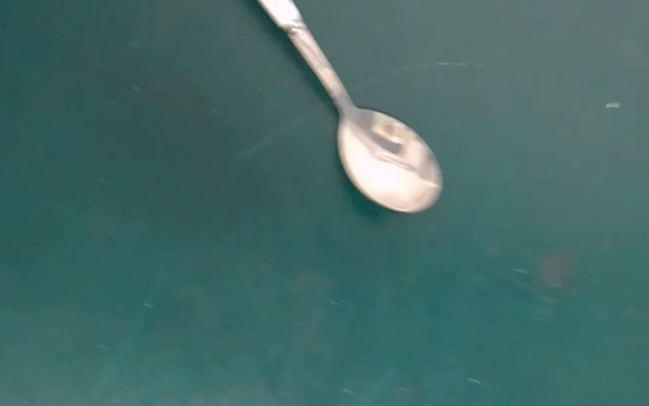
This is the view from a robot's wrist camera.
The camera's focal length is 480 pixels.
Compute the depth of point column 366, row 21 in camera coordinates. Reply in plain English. The camera is separated from point column 366, row 21 by 24.0 centimeters.
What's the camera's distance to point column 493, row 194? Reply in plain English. Point column 493, row 194 sits 24.8 centimeters from the camera.
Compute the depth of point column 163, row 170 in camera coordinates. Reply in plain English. From where the picture was taken, point column 163, row 170 is about 19.6 centimeters away.
